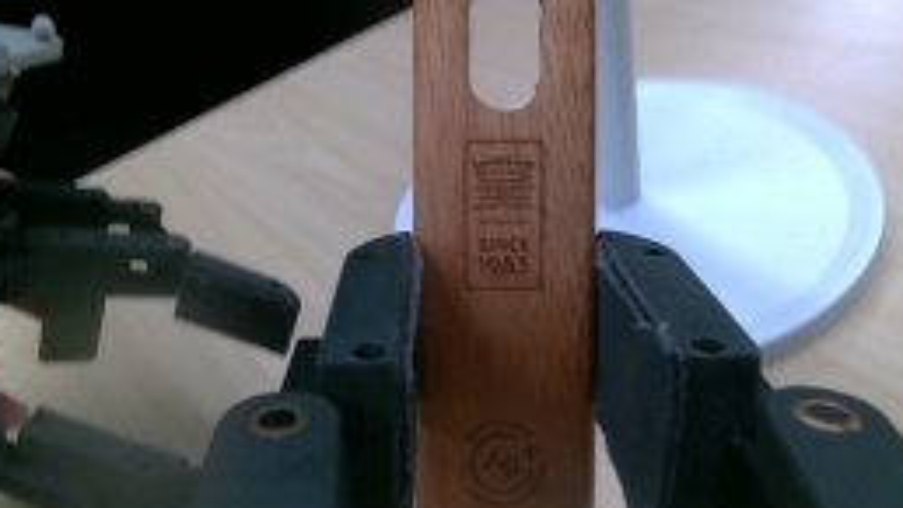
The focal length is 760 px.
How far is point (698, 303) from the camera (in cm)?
7.8
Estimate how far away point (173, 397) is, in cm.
31.9
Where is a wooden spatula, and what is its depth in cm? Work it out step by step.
Pixel: (502, 180)
Endpoints: (425, 276), (593, 276)
Span in the image = 593 − 425 = 168 px
Real span ≈ 1.9 cm
Distance = focal length × real span ÷ span in the image = 760 × 1.9 ÷ 168 = 8.6 cm
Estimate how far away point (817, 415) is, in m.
0.07
